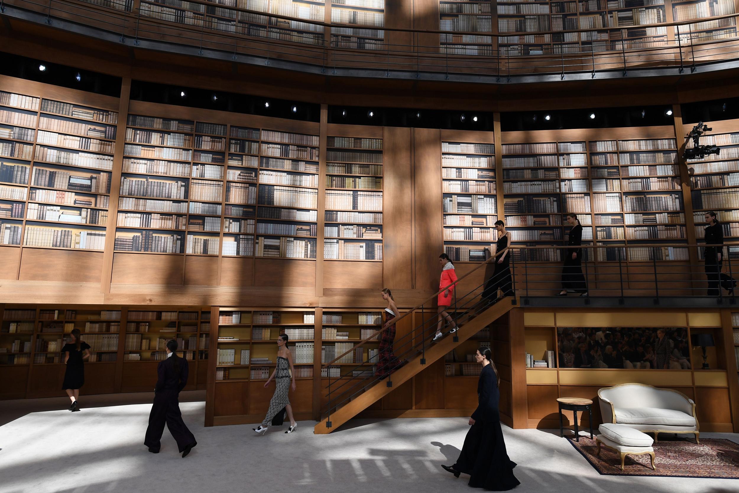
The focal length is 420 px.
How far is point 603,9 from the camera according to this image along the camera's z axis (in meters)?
7.63

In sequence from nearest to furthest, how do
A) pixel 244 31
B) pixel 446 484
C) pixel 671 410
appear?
pixel 446 484 < pixel 671 410 < pixel 244 31

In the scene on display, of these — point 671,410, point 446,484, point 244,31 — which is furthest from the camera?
point 244,31

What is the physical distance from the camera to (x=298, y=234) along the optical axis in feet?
22.2

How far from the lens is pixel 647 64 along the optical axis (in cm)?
726

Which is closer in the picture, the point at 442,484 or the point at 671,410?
the point at 442,484

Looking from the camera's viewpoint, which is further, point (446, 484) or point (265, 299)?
point (265, 299)

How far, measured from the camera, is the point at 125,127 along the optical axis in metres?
6.22

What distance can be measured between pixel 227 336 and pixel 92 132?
3.57 meters

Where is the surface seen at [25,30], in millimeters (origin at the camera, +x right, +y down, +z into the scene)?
(-4745, -2976, 5785)

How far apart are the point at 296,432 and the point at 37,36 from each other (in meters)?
6.61

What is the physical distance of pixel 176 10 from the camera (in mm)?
6668

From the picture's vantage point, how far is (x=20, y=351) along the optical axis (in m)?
7.88

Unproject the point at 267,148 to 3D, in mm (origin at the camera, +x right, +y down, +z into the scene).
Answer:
(-1678, -1612, 6883)

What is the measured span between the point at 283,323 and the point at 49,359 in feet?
16.9

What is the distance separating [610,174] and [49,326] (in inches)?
422

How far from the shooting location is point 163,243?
6.19 metres

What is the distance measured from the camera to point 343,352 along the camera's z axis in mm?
6688

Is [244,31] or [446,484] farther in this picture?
[244,31]

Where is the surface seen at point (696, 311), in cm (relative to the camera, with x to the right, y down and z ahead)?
(471, 94, 603)

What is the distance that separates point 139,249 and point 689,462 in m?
7.38

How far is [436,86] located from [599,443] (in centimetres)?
579

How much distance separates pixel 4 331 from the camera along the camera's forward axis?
775cm
